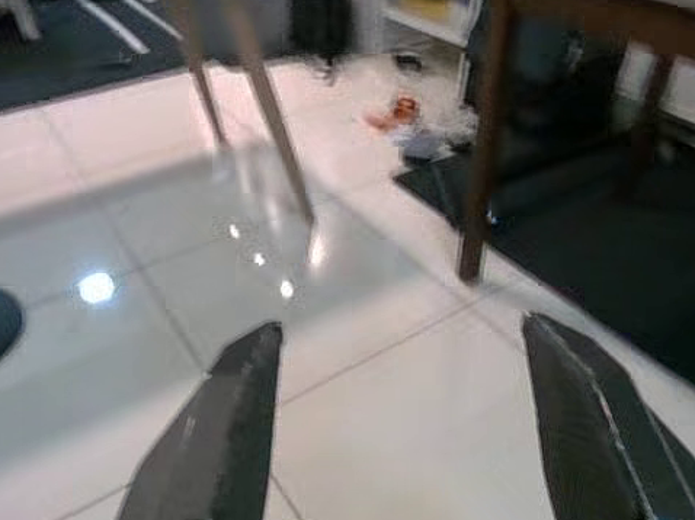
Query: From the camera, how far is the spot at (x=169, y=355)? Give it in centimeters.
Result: Roughly 113.9 centimeters.
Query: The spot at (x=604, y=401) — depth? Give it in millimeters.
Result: Roughly 78 millimeters.
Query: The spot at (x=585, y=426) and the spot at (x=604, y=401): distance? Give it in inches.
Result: Roughly 0.2 inches.
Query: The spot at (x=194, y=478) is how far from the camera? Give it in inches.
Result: Roughly 2.7 inches.
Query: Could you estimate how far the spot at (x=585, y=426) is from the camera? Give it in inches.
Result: Roughly 3.1 inches.
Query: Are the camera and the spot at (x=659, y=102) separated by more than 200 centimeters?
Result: No.
